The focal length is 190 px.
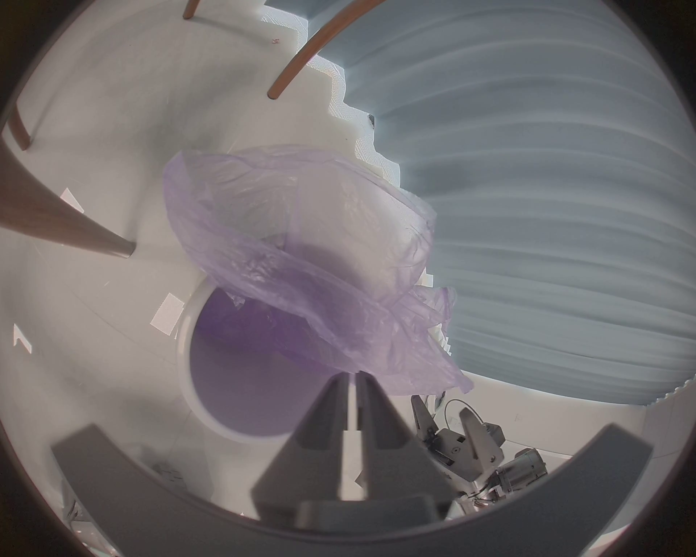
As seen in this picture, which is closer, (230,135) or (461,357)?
(230,135)

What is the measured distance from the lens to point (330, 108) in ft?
1.439

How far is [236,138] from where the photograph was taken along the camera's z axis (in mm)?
295

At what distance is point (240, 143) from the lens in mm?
303

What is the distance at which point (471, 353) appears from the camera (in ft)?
4.678

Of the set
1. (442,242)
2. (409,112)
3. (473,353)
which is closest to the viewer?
(409,112)

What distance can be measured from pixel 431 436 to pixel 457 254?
77.9 centimetres

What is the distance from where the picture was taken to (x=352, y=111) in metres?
0.496

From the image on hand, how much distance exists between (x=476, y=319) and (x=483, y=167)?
0.919 m

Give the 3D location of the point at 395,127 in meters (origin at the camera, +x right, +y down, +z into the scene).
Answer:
(0.147, -0.462, 0.467)

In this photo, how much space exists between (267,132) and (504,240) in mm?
783

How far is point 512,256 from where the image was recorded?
605 millimetres

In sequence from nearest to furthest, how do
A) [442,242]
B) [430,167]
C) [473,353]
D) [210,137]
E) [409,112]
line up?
[210,137], [409,112], [430,167], [442,242], [473,353]

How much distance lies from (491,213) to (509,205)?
7.7 cm

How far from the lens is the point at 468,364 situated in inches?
67.09

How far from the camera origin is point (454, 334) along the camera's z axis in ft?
4.464

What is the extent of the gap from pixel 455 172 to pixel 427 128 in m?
0.178

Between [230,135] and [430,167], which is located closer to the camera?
[230,135]

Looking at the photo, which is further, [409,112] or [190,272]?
[409,112]

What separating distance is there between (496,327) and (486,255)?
0.585 metres

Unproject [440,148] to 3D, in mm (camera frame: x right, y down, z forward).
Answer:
(293, -406, 477)

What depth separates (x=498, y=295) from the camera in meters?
0.769

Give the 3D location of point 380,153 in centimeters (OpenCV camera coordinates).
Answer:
(11.4, -42.5, 56.1)
